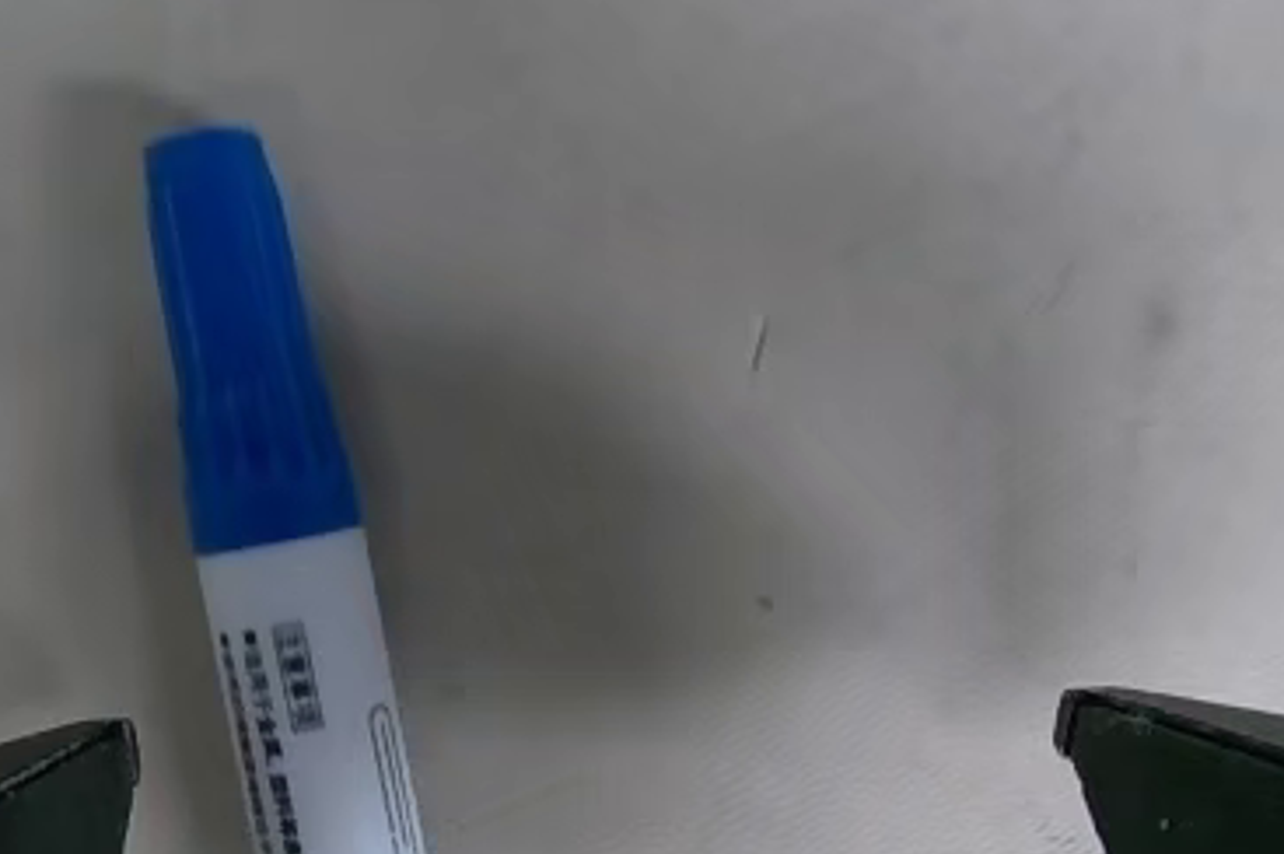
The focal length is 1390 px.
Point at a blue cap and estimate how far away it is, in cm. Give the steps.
Position in the image: (267, 463)
Endpoints: (207, 131), (279, 542)
Apparent span = √((279 − 207)² + (542 − 131)²) = 417 px
Actual span ≈ 3.2 cm
Depth = focal length × actual span / apparent span = 1390 × 3.2 / 417 = 10.7 cm
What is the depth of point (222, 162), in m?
0.10
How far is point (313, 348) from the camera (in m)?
0.11
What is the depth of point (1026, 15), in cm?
11.3
